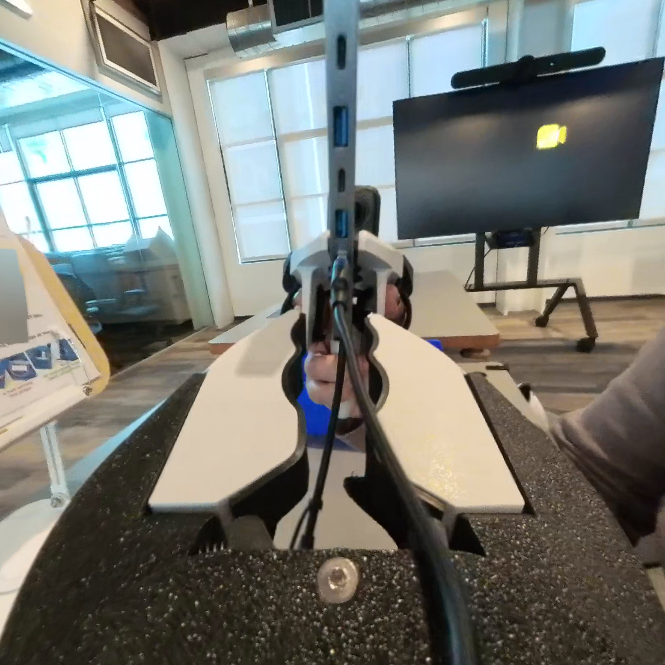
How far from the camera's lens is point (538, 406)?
76.9 cm

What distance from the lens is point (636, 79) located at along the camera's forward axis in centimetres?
223.9

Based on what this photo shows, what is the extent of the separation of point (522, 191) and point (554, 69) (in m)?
0.709

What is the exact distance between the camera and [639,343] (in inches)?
100.87

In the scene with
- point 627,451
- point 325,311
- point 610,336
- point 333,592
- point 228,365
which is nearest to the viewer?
point 333,592

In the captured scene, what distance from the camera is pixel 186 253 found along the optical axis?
431.1 cm

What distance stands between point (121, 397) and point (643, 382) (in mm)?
3053

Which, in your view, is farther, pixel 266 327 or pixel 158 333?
pixel 158 333

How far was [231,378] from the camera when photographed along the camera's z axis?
0.091m

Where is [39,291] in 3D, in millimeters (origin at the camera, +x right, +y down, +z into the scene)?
(-374, -50, 446)

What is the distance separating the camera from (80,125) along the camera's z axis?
4302 millimetres

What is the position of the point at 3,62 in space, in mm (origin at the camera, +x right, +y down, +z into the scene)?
(-3034, -2465, 3305)

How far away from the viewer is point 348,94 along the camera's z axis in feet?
0.368

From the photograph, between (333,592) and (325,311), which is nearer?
(333,592)

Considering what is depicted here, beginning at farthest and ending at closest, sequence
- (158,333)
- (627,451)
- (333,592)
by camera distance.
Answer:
(158,333) > (627,451) > (333,592)

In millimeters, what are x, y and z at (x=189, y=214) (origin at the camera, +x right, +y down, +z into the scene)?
(-1748, -1418, 4276)

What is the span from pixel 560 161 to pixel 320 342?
2968mm

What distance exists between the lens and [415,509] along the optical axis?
0.208 feet

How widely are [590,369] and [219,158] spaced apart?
4372 millimetres

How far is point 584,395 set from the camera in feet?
6.381

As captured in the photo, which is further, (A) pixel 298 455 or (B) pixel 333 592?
(A) pixel 298 455

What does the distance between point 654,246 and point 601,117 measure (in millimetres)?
2021

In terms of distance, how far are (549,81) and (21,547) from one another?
3262 millimetres
